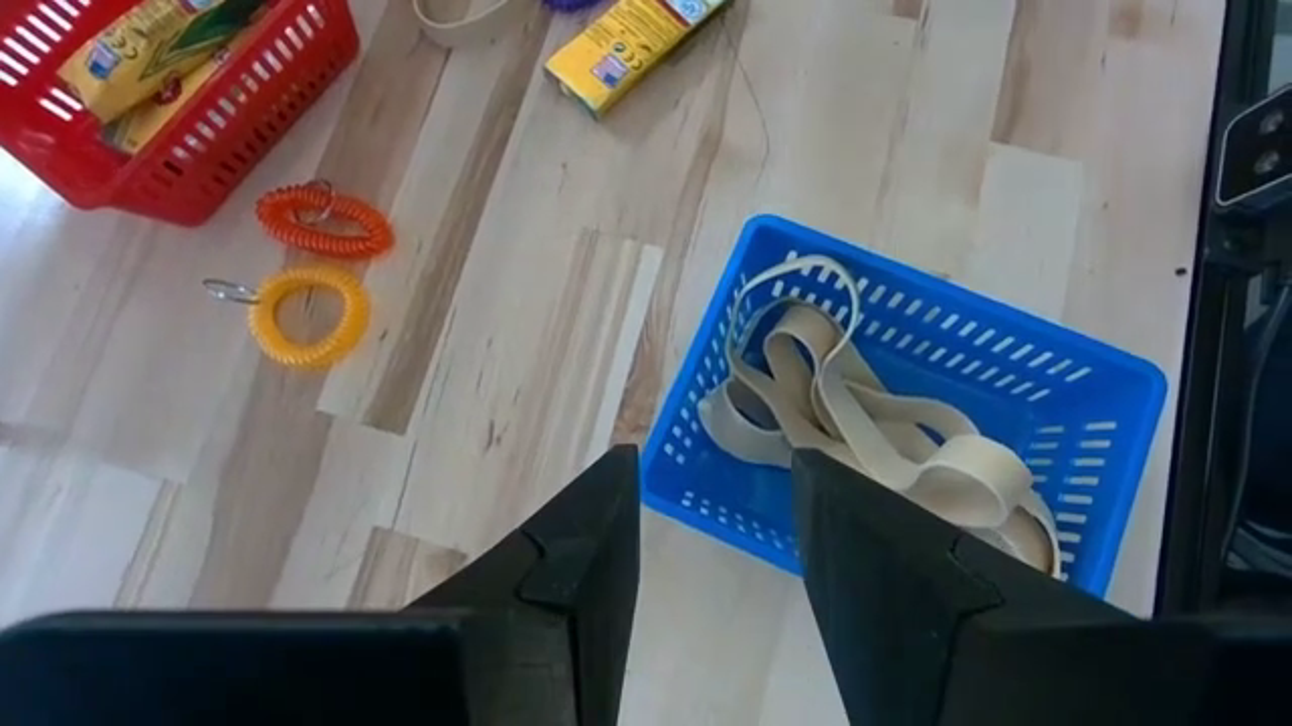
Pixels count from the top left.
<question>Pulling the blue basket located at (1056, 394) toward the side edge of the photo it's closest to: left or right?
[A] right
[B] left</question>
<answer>[A]</answer>
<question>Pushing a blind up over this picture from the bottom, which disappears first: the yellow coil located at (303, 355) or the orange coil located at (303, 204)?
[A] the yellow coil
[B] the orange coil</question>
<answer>[A]</answer>
